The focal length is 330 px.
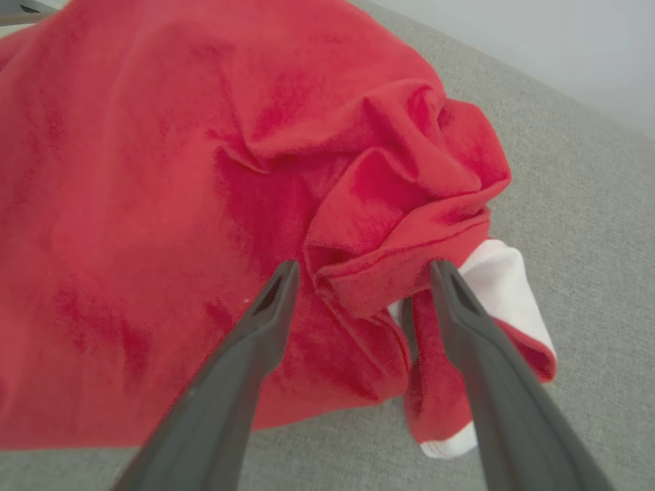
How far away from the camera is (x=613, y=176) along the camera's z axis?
18.5cm

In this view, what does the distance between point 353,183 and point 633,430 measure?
0.17 meters

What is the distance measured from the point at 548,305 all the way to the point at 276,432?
0.14 m

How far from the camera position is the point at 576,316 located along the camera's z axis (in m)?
0.15

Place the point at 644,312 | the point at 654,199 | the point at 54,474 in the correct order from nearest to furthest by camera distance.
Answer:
1. the point at 54,474
2. the point at 644,312
3. the point at 654,199

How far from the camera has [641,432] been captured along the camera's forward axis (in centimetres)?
13.0

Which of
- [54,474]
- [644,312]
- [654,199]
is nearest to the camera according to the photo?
[54,474]

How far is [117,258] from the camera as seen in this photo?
130 mm

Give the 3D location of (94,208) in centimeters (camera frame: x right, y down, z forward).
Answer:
(-9.0, -1.4, 13.6)

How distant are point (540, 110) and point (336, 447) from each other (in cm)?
22.7

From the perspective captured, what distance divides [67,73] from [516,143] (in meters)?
0.23

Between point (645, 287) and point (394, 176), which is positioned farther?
point (645, 287)

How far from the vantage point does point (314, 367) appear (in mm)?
124

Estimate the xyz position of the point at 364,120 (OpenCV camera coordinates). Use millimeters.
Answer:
(15, -50, 132)

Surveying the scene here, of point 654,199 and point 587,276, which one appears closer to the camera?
point 587,276

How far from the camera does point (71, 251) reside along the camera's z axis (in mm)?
133

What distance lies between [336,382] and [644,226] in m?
0.20

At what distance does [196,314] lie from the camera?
0.13 m

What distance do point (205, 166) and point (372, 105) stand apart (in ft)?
0.23

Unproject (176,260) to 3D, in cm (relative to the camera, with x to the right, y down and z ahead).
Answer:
(-5.7, 0.6, 13.2)

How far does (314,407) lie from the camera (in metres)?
0.12

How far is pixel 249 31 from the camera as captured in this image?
0.15 metres

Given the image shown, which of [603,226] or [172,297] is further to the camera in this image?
[603,226]
